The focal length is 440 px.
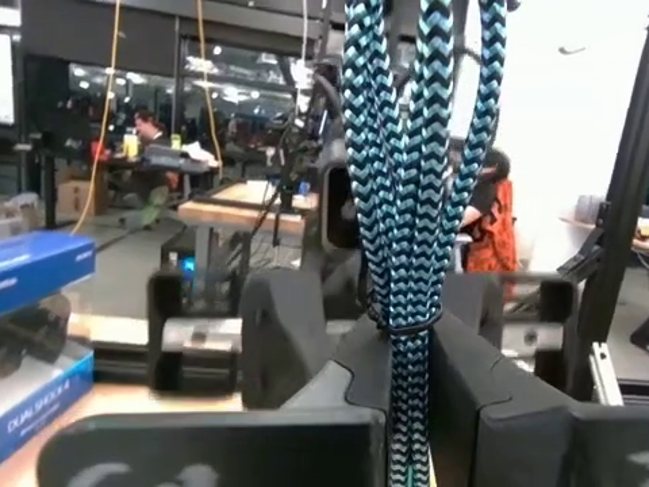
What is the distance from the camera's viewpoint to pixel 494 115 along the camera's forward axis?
0.09 m

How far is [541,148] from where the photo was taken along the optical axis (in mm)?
3601

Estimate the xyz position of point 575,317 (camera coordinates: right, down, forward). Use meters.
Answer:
(0.118, 0.035, 0.195)

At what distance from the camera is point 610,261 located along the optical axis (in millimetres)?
533

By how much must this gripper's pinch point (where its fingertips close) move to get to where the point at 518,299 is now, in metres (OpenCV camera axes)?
(0.069, 0.005, 0.083)

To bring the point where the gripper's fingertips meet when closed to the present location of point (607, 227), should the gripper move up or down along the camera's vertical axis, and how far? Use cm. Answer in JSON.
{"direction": "up", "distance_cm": 4.0}

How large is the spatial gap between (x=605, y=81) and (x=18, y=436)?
4.16 meters

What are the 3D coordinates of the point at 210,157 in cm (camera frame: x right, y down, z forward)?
(-90.6, -68.8, 359.9)

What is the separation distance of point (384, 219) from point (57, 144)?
163.08 inches

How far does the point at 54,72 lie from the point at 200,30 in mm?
1216

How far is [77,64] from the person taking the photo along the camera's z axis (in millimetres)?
3722

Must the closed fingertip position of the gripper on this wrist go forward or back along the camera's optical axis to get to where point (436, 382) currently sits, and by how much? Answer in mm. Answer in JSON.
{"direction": "back", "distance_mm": 32}

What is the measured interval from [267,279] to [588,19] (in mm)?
4261

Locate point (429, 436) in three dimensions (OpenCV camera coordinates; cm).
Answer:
(2.0, 3.7, 8.1)

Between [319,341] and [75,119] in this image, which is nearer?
[319,341]

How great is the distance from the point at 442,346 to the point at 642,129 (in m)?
0.59

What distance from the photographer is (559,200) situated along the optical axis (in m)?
3.57

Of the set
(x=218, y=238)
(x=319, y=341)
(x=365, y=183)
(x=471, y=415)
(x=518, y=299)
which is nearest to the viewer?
(x=471, y=415)

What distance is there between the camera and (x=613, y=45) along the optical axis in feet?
10.84

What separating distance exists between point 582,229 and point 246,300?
4.01 m

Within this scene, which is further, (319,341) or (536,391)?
(319,341)

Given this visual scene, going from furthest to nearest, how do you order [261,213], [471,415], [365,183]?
[261,213] > [365,183] > [471,415]

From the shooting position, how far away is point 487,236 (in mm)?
2248

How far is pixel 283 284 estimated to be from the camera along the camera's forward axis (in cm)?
16.5

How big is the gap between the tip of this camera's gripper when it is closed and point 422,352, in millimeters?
24

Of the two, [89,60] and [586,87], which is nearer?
[586,87]

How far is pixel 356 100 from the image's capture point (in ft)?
0.27
